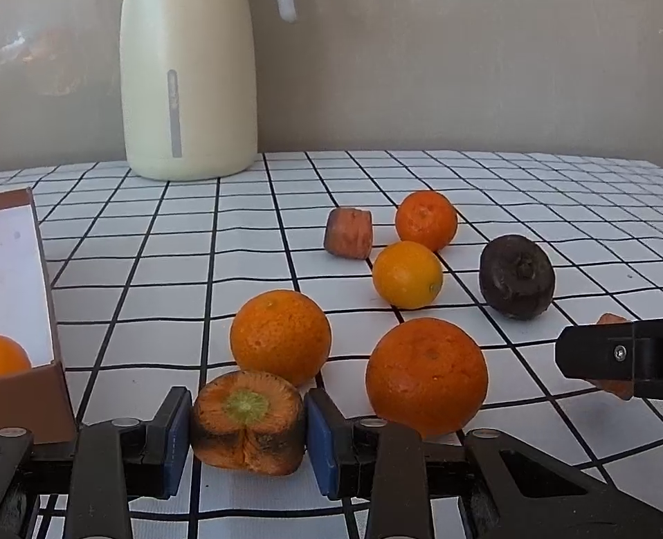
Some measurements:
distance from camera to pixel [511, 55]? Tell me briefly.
Pixel [511, 55] has a depth from the camera of 59.9cm.
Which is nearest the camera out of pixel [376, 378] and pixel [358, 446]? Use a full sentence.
Between pixel [376, 378] and pixel [358, 446], the one closer to the camera is pixel [358, 446].
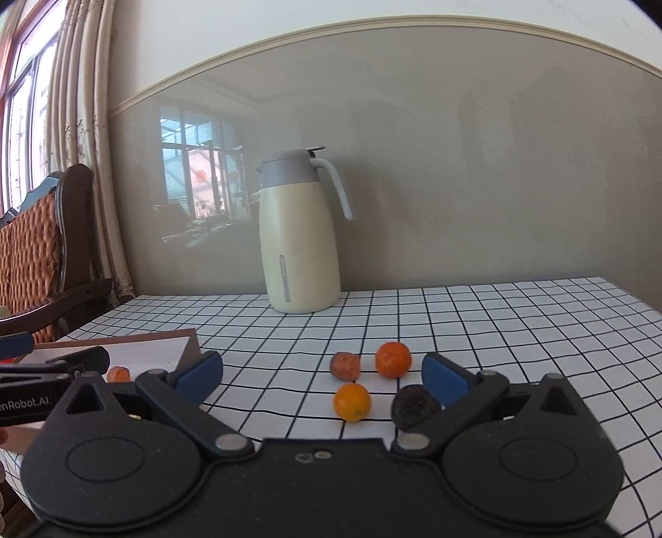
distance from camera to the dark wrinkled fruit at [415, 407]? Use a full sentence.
The dark wrinkled fruit at [415, 407] has a depth from the camera of 22.6cm.
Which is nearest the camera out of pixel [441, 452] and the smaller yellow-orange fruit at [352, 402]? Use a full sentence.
Between pixel [441, 452] and the smaller yellow-orange fruit at [352, 402], the one closer to the camera is pixel [441, 452].
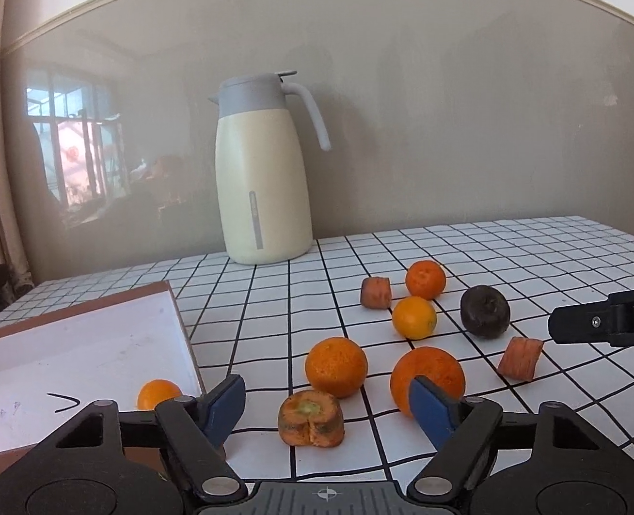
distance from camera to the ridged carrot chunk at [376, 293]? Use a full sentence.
The ridged carrot chunk at [376, 293] has a depth from the camera of 32.4cm.
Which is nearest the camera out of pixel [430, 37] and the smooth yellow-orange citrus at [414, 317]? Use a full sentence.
Between pixel [430, 37] and the smooth yellow-orange citrus at [414, 317], the one closer to the camera is the smooth yellow-orange citrus at [414, 317].
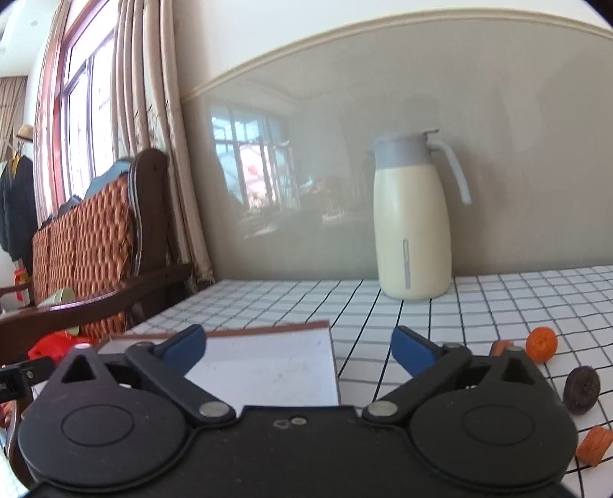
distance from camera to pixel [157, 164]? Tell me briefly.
Pixel [157, 164] has a depth from the camera of 68.7cm.
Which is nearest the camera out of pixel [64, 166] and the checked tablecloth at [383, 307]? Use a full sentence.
Between pixel [64, 166] and the checked tablecloth at [383, 307], the one closer to the camera is the checked tablecloth at [383, 307].
